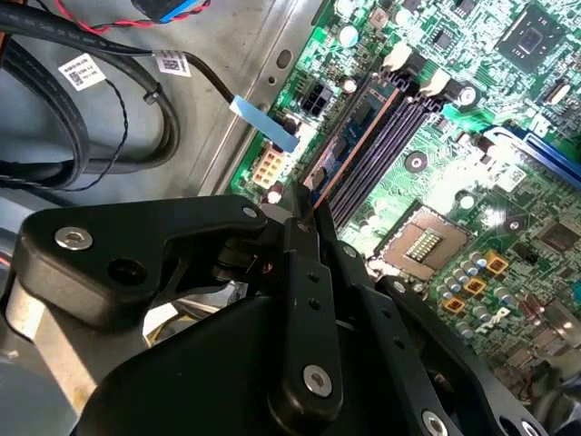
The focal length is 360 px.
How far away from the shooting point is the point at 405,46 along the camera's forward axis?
0.486ft

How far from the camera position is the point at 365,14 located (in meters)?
0.157

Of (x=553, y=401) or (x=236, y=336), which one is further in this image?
(x=553, y=401)

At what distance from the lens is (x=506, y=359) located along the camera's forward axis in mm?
260

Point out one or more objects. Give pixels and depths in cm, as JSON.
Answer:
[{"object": "ram", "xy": [359, 127], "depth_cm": 17.6}]

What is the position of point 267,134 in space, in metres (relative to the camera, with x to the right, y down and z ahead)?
(-0.010, -0.038, 0.165)

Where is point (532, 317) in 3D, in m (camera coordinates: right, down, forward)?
(0.162, 0.067, 0.237)

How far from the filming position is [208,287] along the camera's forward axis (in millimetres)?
105

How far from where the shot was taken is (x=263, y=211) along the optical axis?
12.9 cm

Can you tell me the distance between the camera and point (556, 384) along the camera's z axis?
0.744ft

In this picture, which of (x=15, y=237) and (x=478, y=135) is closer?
(x=15, y=237)

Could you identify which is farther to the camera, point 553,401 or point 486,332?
point 486,332

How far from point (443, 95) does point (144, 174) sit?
6.42 inches

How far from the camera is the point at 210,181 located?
0.207 metres

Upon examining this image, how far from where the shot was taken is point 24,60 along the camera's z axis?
146mm

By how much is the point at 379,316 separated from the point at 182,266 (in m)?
0.052

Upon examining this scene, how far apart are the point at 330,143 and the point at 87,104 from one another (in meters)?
0.130

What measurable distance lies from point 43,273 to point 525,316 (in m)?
0.268
